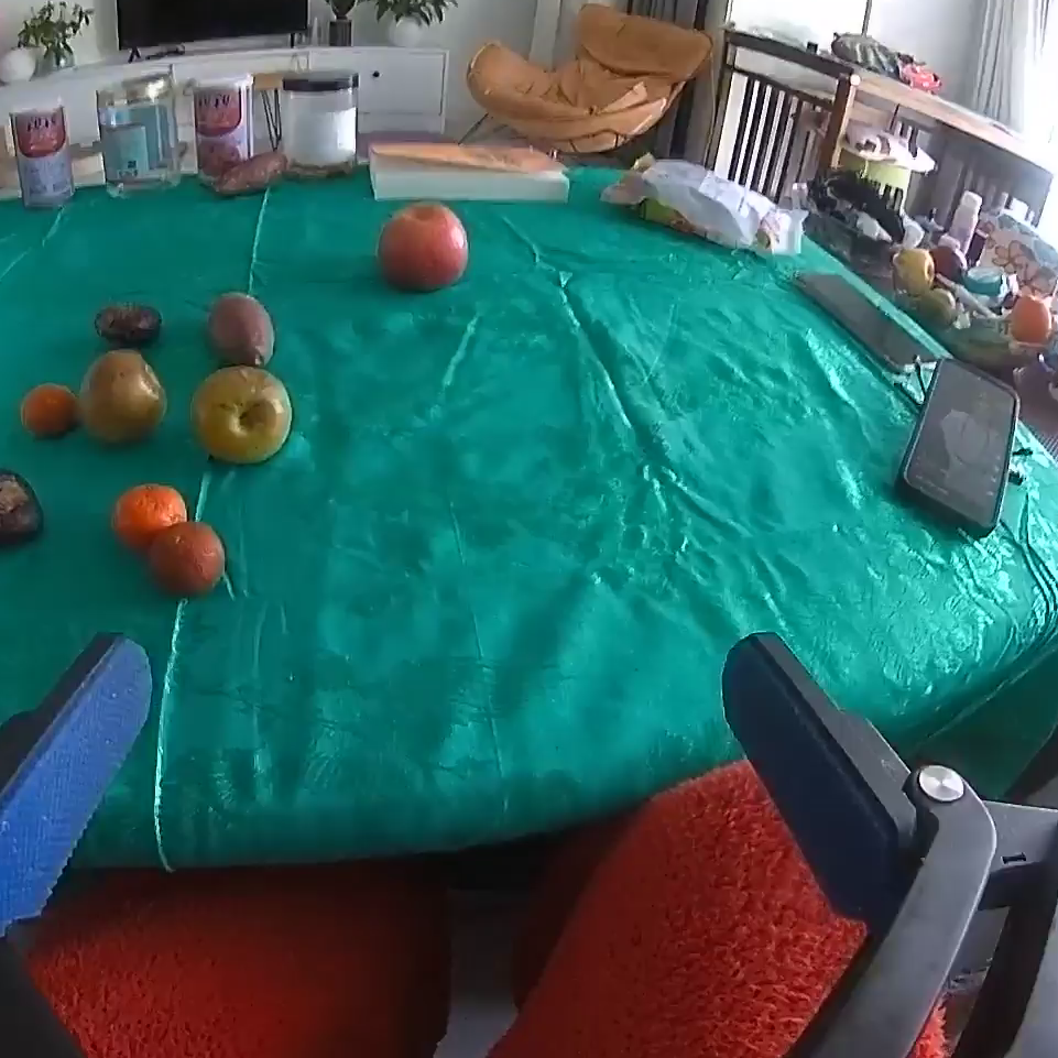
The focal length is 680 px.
Distance (the dark mottled fruit at 3,512, the smooth round red apple at 425,249)	33 centimetres
the smooth round red apple at 425,249 est. width	7 centimetres
farther item, the smooth round red apple at 425,249 vs the dark mottled fruit at 3,512	the smooth round red apple
